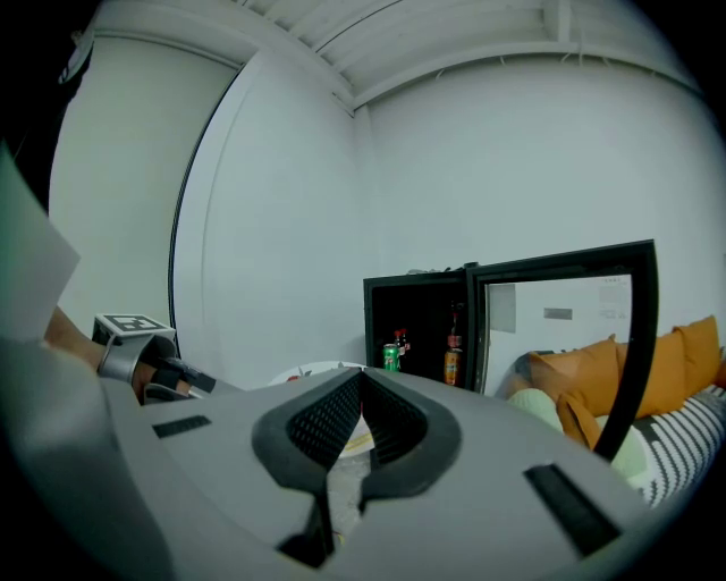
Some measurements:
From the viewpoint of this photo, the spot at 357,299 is 40.4 inches away.
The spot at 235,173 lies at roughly 21.5 inches from the camera.
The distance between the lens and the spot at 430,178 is 32.3 inches.
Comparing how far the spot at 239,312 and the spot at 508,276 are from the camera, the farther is the spot at 239,312.
